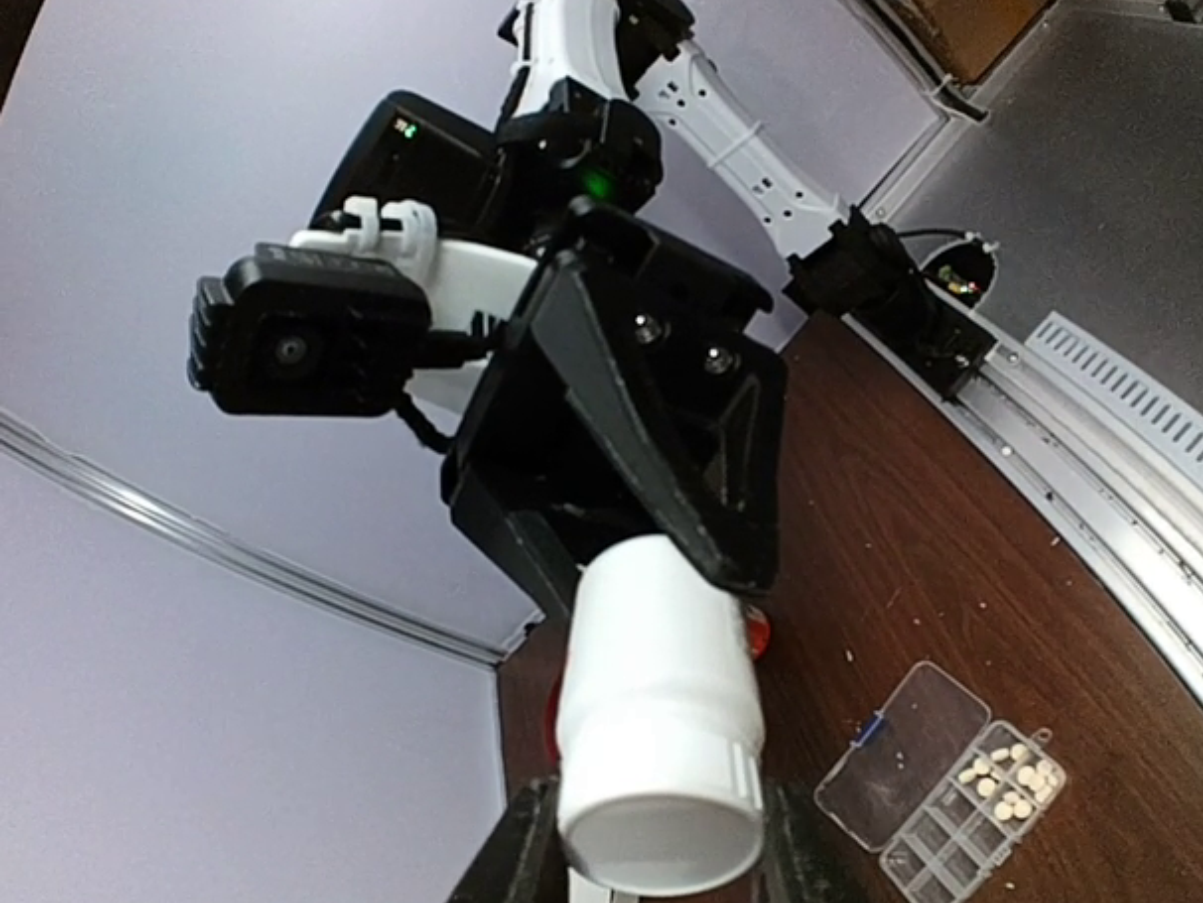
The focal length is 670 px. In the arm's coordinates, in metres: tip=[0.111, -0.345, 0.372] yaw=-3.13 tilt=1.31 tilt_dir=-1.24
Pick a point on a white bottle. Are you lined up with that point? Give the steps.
White bottle: at (660, 727)
Going straight down, the gripper lands at: (1155, 841)
Gap right in the image ≈ 0.014 m (measured parallel to the ground, though from here the point appears left of the landing spot)
Gap up in the image ≈ 0.008 m
Image right, in the arm's axes = (cos(yaw), sin(yaw)) = (cos(-3.13), sin(-3.13)) = (-1.000, -0.012)
Image up, in the arm's axes = (-sin(yaw), cos(yaw)) = (0.012, -1.000)
Move = gap right × image right + gap up × image up = 0.014 × (-1.000, -0.012) + 0.008 × (0.012, -1.000) = (-0.014, -0.008) m
Goal = tip + move = (0.111, -0.345) + (-0.014, -0.008) = (0.097, -0.353) m
Length of the move = √((-0.014)² + (-0.008)²) = 0.016 m
Lined up (within 0.02 m)? 0.016 < 0.02, so yes
